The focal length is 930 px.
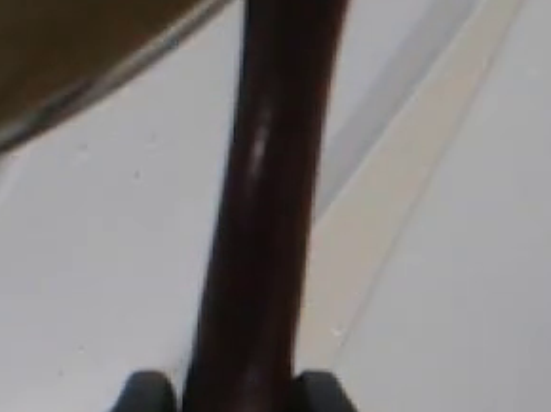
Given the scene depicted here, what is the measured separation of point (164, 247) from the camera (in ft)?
0.977

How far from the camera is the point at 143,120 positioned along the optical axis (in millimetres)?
238

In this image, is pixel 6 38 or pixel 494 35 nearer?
pixel 6 38

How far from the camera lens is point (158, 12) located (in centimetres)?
10.2

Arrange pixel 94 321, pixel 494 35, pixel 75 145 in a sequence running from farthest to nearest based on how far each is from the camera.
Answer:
pixel 494 35 > pixel 94 321 > pixel 75 145

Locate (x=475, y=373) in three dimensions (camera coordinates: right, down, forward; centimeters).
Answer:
(11.1, 9.3, 53.1)

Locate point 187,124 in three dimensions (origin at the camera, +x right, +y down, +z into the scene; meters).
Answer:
(-0.024, -0.022, 0.256)

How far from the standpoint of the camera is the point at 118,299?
0.977ft

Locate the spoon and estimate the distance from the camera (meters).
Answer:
(276, 156), 0.101 meters

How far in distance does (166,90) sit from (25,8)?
138 millimetres

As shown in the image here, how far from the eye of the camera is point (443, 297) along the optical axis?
1.724 feet

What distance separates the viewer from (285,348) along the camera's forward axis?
4.29 inches

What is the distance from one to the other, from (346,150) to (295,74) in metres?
0.258

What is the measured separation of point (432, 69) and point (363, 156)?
42 mm

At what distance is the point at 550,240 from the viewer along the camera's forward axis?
0.456m

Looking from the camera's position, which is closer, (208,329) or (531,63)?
(208,329)

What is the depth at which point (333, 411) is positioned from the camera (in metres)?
0.105
